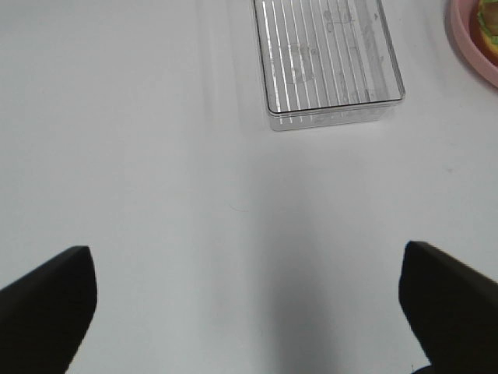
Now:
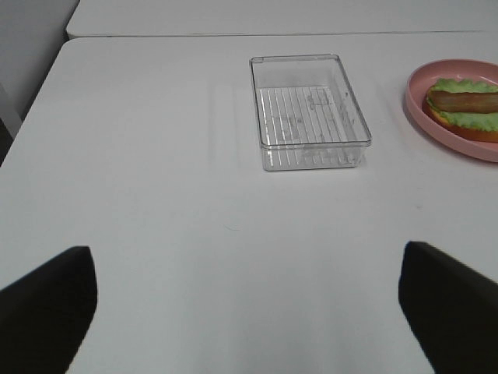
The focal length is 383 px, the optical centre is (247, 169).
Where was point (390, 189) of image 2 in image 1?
[420, 149]
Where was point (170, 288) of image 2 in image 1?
[179, 288]
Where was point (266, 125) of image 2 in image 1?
[272, 61]
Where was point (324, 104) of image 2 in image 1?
[345, 22]
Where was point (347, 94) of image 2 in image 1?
[377, 17]
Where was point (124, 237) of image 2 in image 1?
[121, 228]
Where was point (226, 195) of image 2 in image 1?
[230, 167]
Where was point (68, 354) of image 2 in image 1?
on the gripper
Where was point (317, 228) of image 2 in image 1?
[334, 206]
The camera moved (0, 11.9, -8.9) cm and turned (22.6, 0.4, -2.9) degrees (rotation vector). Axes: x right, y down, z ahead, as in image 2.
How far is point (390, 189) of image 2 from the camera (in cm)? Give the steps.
In image 1: (420, 149)
Lens distortion: small
With the camera's turn undone = (420, 149) rotated by (-22.6, -0.4, 2.9) degrees = (425, 315)
Parallax in y = 315 − 189 = 126 px
Pixels from centre = 315 − 169 = 146 px
Depth = (focal length × move down − pixels from centre × move ahead) / parallax = (383 × 11.9 − 146 × (-8.9)) / 126 = (4557.7 − (-1299.4)) / 126 = 5857.1 / 126 = 46.5 cm
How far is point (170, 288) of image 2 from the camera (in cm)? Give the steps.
In image 1: (179, 288)
Lens distortion: small
With the camera's turn undone = (179, 288) rotated by (-22.6, -0.4, 2.9) degrees = (148, 484)
Parallax in y = 484 − 288 = 196 px
Pixels from centre = 484 − 169 = 315 px
Depth = (focal length × move down − pixels from centre × move ahead) / parallax = (383 × 11.9 − 315 × (-8.9)) / 196 = (4557.7 − (-2803.5)) / 196 = 7361.2 / 196 = 37.6 cm
